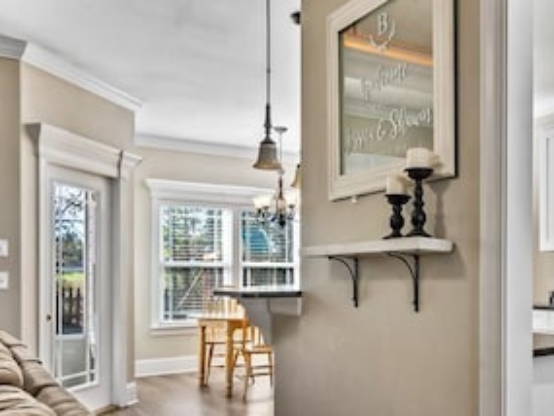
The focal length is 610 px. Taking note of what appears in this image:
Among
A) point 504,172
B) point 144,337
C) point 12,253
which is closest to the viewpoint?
point 504,172

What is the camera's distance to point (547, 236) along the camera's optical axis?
5211mm

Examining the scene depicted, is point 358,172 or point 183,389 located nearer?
point 358,172

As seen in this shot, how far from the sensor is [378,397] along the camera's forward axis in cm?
225

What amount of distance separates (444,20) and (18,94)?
3291mm

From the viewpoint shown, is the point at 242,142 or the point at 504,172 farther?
the point at 242,142

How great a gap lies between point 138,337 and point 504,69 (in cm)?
587

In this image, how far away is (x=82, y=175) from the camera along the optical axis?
5137 millimetres

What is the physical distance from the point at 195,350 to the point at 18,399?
593 centimetres

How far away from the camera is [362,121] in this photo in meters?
2.46

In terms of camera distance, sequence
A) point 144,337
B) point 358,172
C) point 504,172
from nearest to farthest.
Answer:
1. point 504,172
2. point 358,172
3. point 144,337

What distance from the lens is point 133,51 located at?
14.9 ft

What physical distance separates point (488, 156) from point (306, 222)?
3.72 ft

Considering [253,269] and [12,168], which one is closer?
[12,168]

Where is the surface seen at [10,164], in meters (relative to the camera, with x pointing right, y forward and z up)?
(-1.78, 4.30, 0.28)

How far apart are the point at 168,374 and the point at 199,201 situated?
2051mm

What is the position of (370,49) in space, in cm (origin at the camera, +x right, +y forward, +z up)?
(37, 244, 61)

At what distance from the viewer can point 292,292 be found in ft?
9.33

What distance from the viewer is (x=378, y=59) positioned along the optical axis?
2396mm

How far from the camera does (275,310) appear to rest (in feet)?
9.56

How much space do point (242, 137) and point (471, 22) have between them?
5325mm

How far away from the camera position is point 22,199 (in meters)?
4.33

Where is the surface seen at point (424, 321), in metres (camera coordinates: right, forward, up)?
(0.51, 2.06, -0.39)
